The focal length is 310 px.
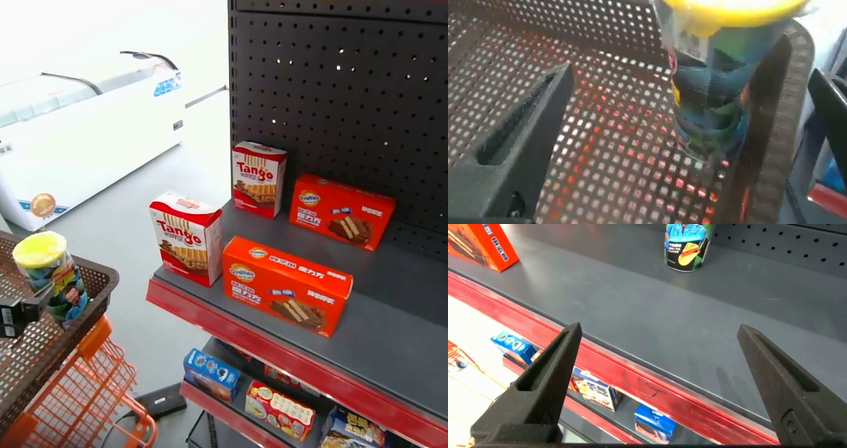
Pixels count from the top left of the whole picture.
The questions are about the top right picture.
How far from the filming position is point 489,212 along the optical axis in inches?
2.77

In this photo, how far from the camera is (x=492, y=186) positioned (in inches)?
2.93

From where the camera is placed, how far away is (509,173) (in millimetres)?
78

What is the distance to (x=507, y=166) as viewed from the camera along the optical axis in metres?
0.080

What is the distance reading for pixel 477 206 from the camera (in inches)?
2.76

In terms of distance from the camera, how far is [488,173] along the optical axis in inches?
3.07

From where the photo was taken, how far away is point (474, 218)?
0.222 feet

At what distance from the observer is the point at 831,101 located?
0.106 m

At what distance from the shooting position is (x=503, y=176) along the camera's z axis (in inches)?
3.04

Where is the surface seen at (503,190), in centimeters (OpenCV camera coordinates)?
(-3.4, 1.9, 7.6)

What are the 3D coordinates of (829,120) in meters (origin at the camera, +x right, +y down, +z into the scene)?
(0.067, 0.003, 0.107)
